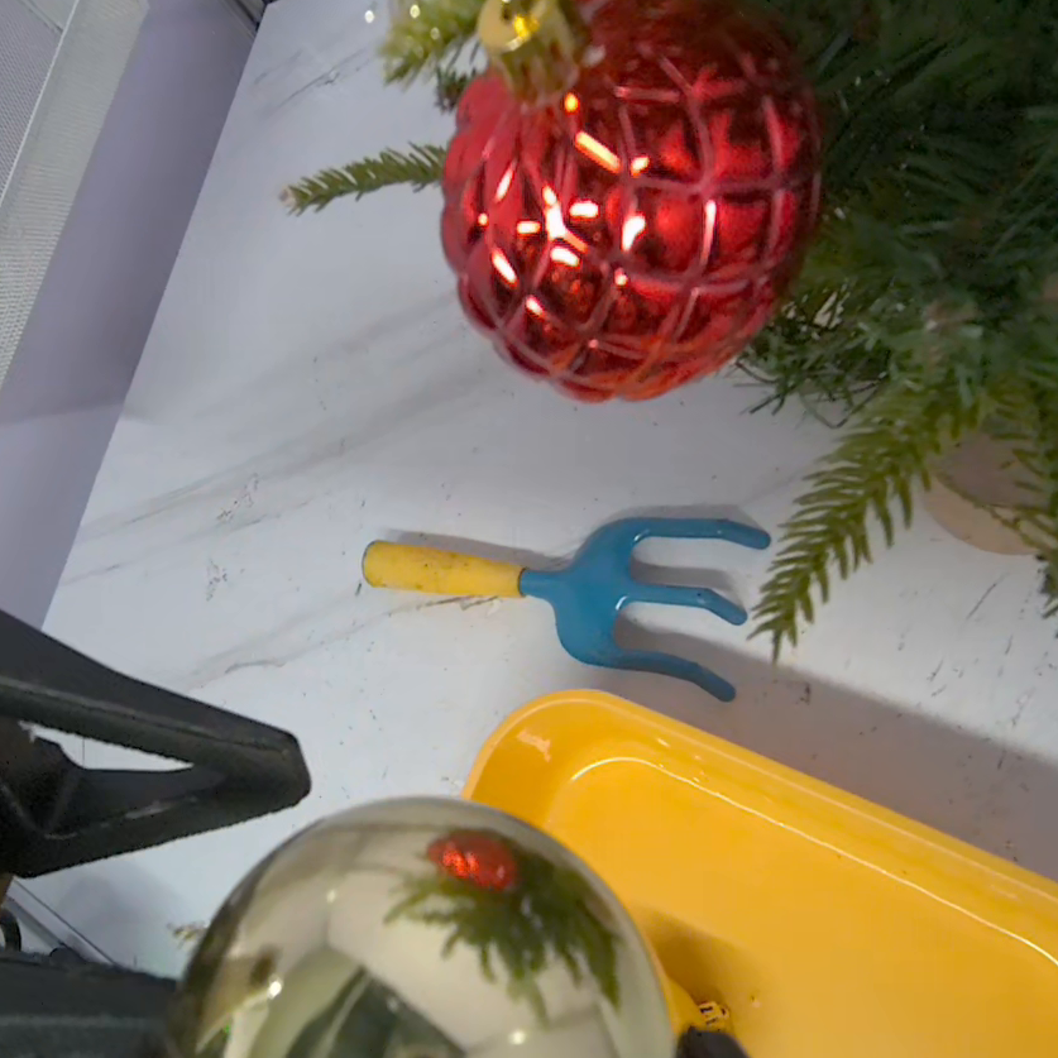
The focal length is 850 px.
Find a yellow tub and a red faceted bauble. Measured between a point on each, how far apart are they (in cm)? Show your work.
Yellow tub: pixel (963, 1025), depth: about 31.1 cm
Red faceted bauble: pixel (626, 194), depth: about 11.3 cm
Gap across the image: about 26.0 cm
Depth gap = 31.1 - 11.3 = 19.8 cm
Distance = sqrt(gap across the image^2 + depth gap^2) = sqrt(26.0^2 + 19.8^2) = 32.7 cm
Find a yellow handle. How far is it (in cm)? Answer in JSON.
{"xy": [407, 568], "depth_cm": 48.3}
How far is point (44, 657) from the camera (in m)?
0.156
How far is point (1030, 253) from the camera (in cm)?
13.5
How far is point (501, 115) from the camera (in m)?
0.120
